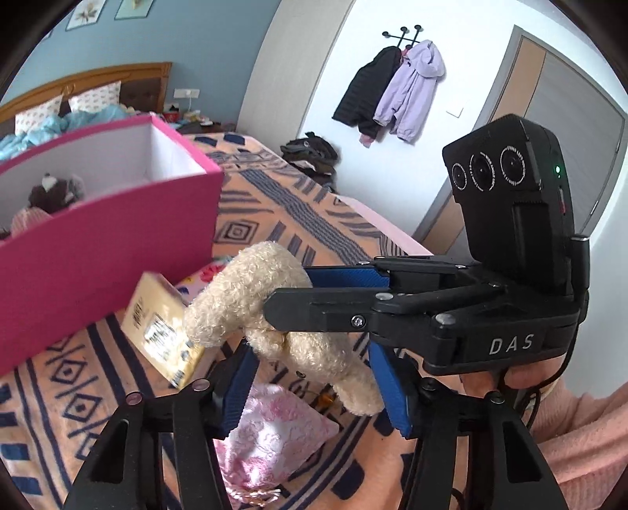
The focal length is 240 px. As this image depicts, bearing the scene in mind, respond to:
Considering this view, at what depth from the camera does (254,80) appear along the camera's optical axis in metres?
1.664

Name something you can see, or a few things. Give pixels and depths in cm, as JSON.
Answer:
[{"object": "yellow tissue pack", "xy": [161, 325], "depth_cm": 13.2}, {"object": "pink pouch", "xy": [271, 439], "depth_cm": 11.3}]

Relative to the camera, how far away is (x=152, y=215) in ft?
0.441

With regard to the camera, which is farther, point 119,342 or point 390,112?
point 390,112

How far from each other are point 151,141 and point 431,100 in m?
1.437

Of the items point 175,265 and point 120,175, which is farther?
point 120,175

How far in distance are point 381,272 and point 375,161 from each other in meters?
1.507

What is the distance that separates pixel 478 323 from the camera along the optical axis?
0.203ft

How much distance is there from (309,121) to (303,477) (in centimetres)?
195.0

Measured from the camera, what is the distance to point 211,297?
0.095 meters

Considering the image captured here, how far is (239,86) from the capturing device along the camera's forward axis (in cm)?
169.4

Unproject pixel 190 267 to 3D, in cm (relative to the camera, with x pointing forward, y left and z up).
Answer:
(20.2, 11.5, 0.8)

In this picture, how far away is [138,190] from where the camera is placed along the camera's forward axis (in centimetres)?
11.3

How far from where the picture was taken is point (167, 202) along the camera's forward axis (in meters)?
0.138

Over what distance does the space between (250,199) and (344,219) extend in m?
0.159

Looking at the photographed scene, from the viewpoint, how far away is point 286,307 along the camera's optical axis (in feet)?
0.303

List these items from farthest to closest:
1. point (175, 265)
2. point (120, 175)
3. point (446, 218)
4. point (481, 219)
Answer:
point (446, 218), point (120, 175), point (175, 265), point (481, 219)

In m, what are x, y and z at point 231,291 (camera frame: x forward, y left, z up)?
(0.095, 0.034, -0.006)
